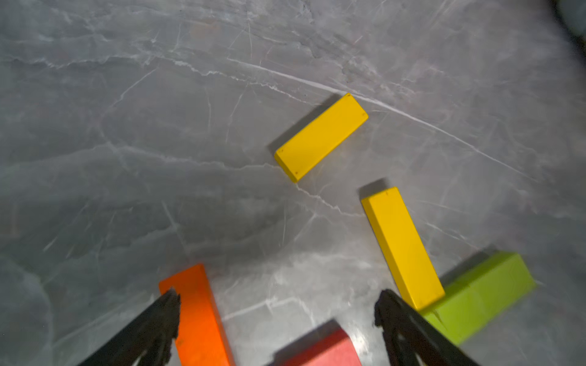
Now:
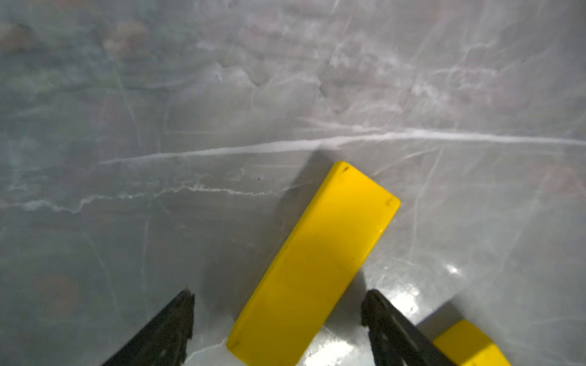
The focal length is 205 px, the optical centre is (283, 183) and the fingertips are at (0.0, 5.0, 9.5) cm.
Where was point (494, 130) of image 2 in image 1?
[410, 113]
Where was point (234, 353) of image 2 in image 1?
[279, 155]
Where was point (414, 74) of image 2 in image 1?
[382, 80]
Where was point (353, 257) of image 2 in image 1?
[344, 131]
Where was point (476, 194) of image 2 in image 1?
[399, 136]
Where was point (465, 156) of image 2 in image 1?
[397, 119]
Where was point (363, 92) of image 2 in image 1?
[360, 78]
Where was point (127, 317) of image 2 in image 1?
[213, 135]
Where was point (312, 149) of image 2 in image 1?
[333, 92]
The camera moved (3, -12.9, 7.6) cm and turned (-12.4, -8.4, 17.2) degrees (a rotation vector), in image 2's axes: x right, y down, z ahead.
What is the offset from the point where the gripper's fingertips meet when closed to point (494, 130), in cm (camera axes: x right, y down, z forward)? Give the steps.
Match in image 1: (410, 113)
Lens distortion: small
Corrected for the turn = (410, 113) rotated by (12.4, 8.4, -17.2) degrees = (436, -4)
Disparity in y = -4 - 130 = -134 px
Pixels from centre = -4 - 183 = -187 px
Depth = (focal length · move down - pixels from centre · move ahead) / disparity = (205 · (-12.9) - (-187) · 7.6) / (-134) = (-2644.5 - (-1421.2)) / (-134) = -1223.3 / (-134) = 9.1 cm
Right of the camera = (x - centre x) · depth / focal length = (494 - 283) · 9.1 / 205 = 9.4 cm
Down from the camera = (y - centre y) · depth / focal length = (130 - 183) · 9.1 / 205 = -2.4 cm
Offset = (right, down, depth) - fingertips = (9.4, -2.4, 9.1) - (0.0, 5.0, 9.5) = (9.4, -7.4, -0.4) cm
Between the fingers? no
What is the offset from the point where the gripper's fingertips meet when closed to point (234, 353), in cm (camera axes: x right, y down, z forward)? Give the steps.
Match in image 1: (279, 155)
Lens distortion: small
Corrected for the turn = (279, 155) rotated by (12.4, 8.4, -17.2) degrees = (294, 106)
Disparity in y = 106 - 353 = -247 px
Pixels from centre = 106 - 183 = -77 px
Depth = (focal length · move down - pixels from centre · move ahead) / disparity = (205 · (-12.9) - (-77) · 7.6) / (-247) = (-2644.5 - (-585.2)) / (-247) = -2059.3 / (-247) = 8.3 cm
Right of the camera ≈ -2.0 cm
Down from the camera ≈ 6.5 cm
Offset = (right, down, depth) - fingertips = (-2.0, 6.5, 8.3) - (0.0, 5.0, 9.5) = (-2.0, 1.5, -1.2) cm
Between the fingers? maybe
